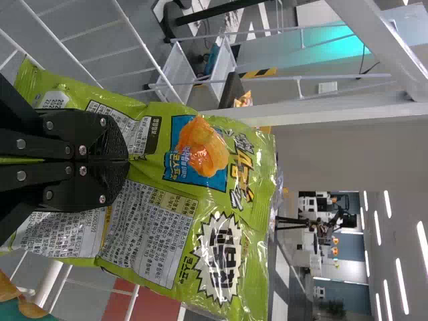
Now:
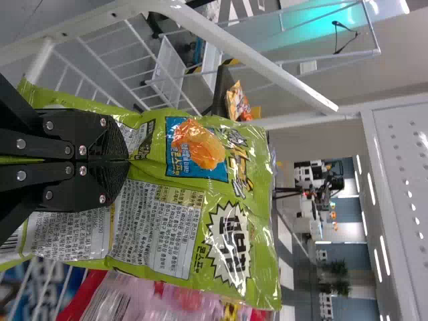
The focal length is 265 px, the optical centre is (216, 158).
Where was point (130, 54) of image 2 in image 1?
[136, 54]
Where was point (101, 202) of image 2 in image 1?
on the gripper
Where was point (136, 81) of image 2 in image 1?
[139, 83]
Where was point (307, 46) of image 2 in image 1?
[328, 66]
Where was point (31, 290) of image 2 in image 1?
out of view
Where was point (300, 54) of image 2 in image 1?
[320, 74]
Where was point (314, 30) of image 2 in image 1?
[337, 50]
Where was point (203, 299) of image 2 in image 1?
out of view
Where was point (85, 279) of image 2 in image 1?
out of view
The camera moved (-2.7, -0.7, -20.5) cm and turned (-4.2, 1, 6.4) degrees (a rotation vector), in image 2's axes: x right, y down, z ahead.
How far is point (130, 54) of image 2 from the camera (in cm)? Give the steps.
Match in image 1: (136, 54)
Lens distortion: small
With the camera's turn undone = (136, 54) rotated by (4.2, -1, -6.4) degrees = (116, 41)
Disparity in x = 116 - 130 = -14 px
Pixels from centre = 116 - 216 = -100 px
Depth = (focal length × move right - pixels from centre × move ahead) / disparity = (265 × (-2.7) - (-100) × (-20.5)) / (-14) = (-715.5 - 2050) / (-14) = -2765.5 / (-14) = 197.5 cm
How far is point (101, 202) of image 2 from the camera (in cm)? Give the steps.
Match in image 1: it moves with the camera, so can't triangulate
Estimated depth ≈ 14.4 cm
